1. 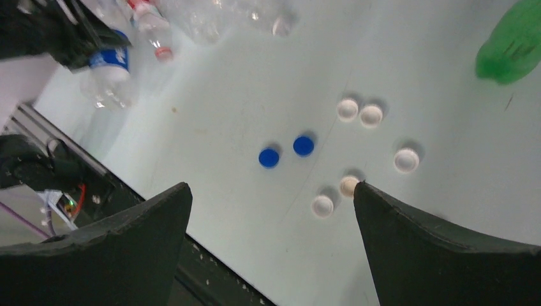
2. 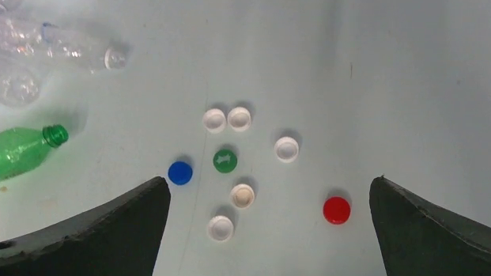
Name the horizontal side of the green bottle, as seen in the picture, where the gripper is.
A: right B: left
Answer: A
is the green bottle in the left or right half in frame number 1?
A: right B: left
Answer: A
